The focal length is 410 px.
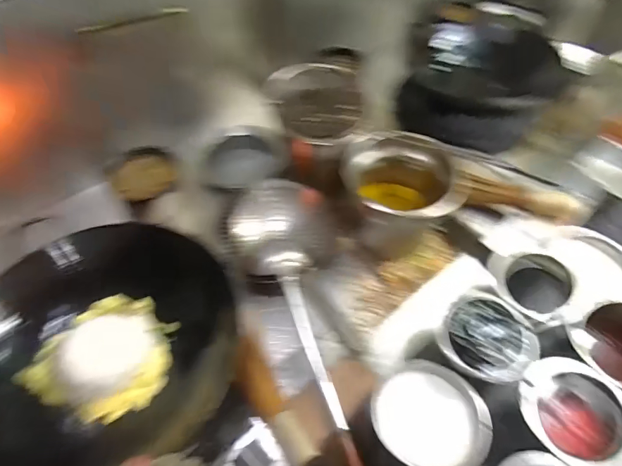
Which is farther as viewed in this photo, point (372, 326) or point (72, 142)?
point (72, 142)

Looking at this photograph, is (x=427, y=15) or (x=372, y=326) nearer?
(x=372, y=326)

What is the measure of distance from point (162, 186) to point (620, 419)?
1.028 metres

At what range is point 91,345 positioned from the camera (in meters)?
0.665

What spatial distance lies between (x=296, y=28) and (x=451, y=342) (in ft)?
3.110

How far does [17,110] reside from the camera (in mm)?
1267

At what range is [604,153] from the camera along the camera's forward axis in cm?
104.3

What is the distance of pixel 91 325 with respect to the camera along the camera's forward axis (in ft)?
2.263

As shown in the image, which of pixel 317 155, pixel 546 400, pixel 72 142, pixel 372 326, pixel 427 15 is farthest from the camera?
pixel 427 15

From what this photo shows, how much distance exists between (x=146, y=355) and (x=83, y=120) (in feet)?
3.690

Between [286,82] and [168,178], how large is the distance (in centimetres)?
38.4

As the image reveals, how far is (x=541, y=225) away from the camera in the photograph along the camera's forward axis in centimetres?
94.8

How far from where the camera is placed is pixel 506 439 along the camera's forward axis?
630 millimetres

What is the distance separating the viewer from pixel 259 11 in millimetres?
1123

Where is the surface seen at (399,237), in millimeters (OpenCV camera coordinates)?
(194, 10, 894)

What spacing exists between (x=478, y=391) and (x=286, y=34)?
3.343 ft

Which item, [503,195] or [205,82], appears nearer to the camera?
[503,195]

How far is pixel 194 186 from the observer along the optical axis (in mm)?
1050

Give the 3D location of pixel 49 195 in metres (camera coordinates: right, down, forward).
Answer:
(-0.876, -0.126, 1.352)

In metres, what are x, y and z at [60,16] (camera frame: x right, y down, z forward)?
(-0.799, -0.692, 1.288)

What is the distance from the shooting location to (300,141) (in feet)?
3.051

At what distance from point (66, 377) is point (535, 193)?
105.9 centimetres

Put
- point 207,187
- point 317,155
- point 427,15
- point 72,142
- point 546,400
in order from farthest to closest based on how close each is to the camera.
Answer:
point 427,15 > point 72,142 > point 207,187 > point 317,155 > point 546,400
